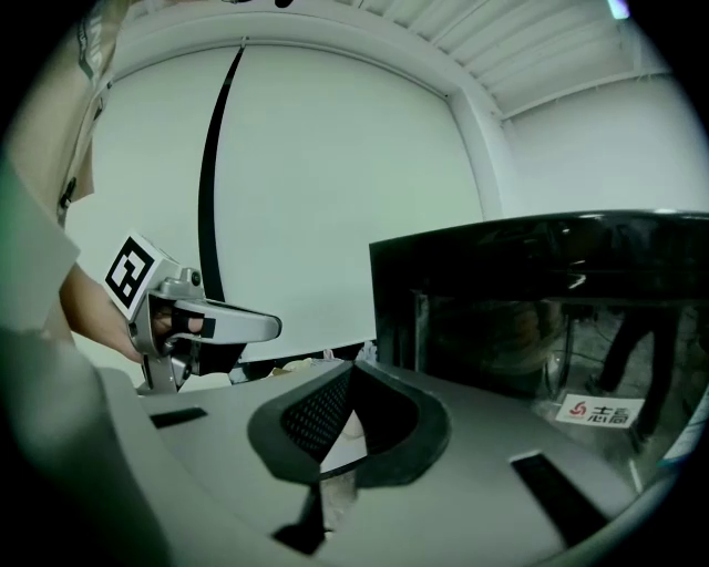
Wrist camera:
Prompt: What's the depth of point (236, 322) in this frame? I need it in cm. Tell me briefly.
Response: The distance between the lens and point (236, 322) is 13.5 cm.

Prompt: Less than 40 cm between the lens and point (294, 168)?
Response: no

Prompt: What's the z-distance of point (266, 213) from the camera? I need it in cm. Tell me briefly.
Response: Relative to the camera, point (266, 213) sits at a depth of 60.9 cm.

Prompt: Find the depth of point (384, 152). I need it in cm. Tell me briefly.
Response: The camera is separated from point (384, 152) by 78.1 cm.

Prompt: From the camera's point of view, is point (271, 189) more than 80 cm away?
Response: no

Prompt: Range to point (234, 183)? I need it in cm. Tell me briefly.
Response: Point (234, 183) appears at a camera distance of 54.4 cm.

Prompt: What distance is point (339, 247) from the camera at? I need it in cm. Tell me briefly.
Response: Measured from the camera, point (339, 247) is 72.9 cm away.

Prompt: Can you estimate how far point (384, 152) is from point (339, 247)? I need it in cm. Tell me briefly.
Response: The distance from point (339, 247) to point (384, 152) is 60.5 cm.

